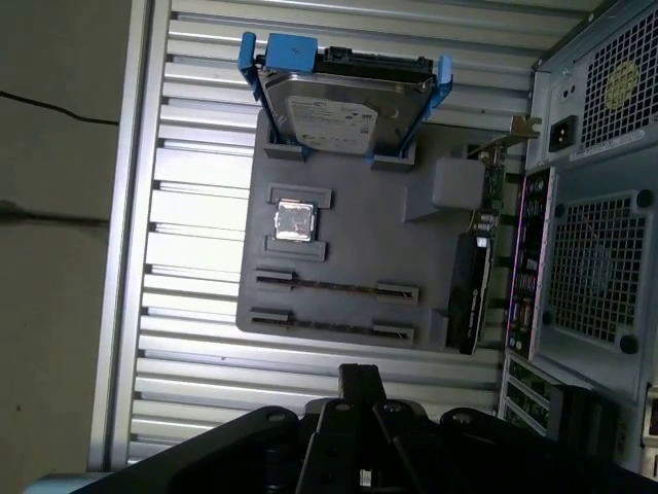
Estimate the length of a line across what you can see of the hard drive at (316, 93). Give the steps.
Real span: about 11.1 cm
Opposite edges: (251, 85), (432, 110)
Span in the image = sqrt((432 - 251)^2 + (110 - 85)^2) = 183 px
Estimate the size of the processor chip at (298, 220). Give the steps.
Real span: about 3.6 cm
Opposite edges: (274, 218), (315, 223)
Span in the image = sqrt((315 - 274)^2 + (223 - 218)^2) = 41 px
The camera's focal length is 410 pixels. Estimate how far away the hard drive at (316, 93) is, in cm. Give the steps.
Distance from the camera = focal length * real span / span in the image = 410 * 11.1 / 183 = 24.9 cm
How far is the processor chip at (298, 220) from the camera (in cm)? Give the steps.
Distance from the camera = focal length * real span / span in the image = 410 * 3.6 / 41 = 36.0 cm
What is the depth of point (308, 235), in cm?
36.0
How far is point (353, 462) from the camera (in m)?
0.082
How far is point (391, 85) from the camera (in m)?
0.226
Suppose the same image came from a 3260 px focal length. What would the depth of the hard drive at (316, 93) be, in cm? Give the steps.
Distance from the camera = focal length * real span / span in the image = 3260 * 11.1 / 183 = 197.7 cm
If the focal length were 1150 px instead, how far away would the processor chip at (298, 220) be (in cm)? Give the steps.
Distance from the camera = focal length * real span / span in the image = 1150 * 3.6 / 41 = 101.0 cm
